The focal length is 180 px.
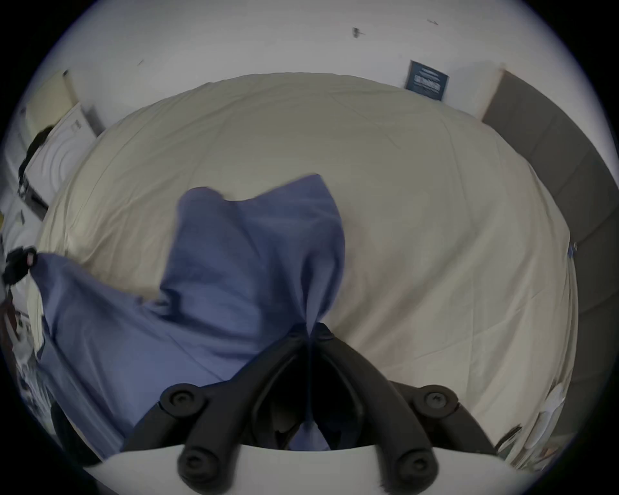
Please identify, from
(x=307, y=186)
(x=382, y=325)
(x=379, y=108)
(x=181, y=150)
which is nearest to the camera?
(x=382, y=325)

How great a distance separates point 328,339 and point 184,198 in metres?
0.177

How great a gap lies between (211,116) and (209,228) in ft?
0.877

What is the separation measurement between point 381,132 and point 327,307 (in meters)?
0.239

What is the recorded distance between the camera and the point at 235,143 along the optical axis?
19.4cm

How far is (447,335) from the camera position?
105mm

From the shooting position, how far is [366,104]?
265 mm

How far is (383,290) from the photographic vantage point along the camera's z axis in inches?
4.74

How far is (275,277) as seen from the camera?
0.123 meters

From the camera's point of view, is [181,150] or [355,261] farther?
[181,150]

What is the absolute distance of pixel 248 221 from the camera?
0.139 metres

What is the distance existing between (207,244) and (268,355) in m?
0.097

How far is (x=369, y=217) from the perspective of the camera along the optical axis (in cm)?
14.6

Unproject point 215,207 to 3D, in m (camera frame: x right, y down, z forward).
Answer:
(-0.082, -0.035, 0.142)

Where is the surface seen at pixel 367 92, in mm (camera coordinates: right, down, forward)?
(133, -359, 309)

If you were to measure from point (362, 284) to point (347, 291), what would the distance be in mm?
12

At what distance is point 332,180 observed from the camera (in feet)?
0.536

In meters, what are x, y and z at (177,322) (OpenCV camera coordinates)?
(-0.101, 0.057, 0.108)

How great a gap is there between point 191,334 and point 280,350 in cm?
7.8

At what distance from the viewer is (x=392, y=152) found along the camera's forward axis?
18.9 cm

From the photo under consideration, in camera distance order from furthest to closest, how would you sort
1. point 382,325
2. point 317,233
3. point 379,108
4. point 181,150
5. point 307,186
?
point 379,108, point 181,150, point 307,186, point 317,233, point 382,325

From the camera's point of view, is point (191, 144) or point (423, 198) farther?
point (191, 144)
